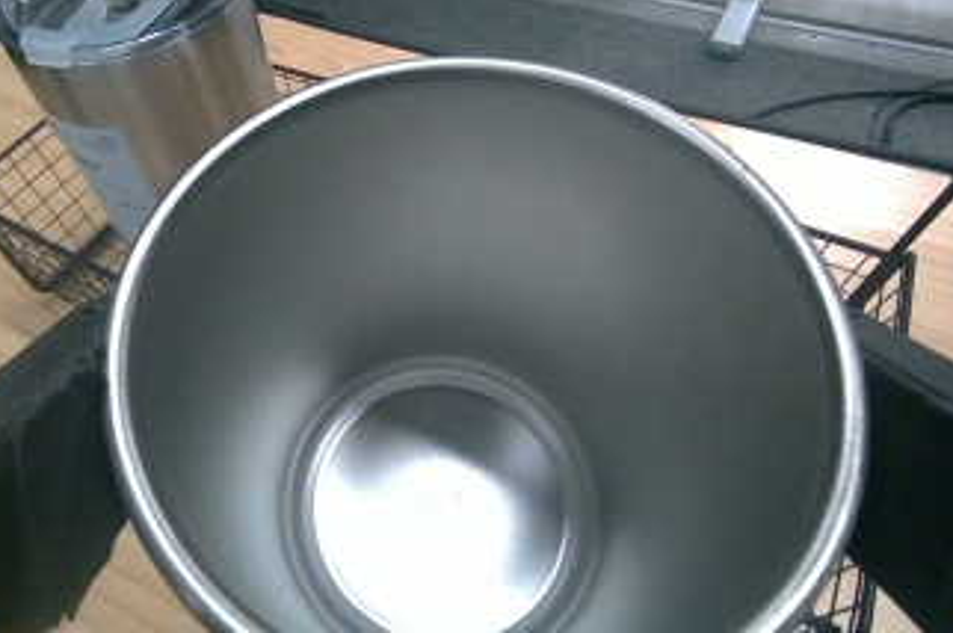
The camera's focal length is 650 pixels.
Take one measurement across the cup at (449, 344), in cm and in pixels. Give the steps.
Physical size ~ 7.8 cm
Opposite edges: (108, 344), (853, 344)
Apparent size = 853 - 108 = 745 px
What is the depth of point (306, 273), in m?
0.095
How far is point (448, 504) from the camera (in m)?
0.105
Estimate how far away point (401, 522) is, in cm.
10.3
